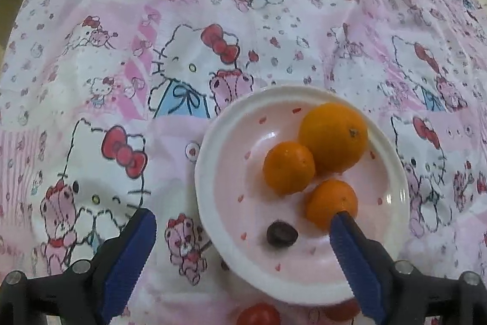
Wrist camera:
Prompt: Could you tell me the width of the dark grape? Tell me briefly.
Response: I'd put it at 2.2 centimetres.

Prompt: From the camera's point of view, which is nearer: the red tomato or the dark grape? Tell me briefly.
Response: The red tomato is the nearer one.

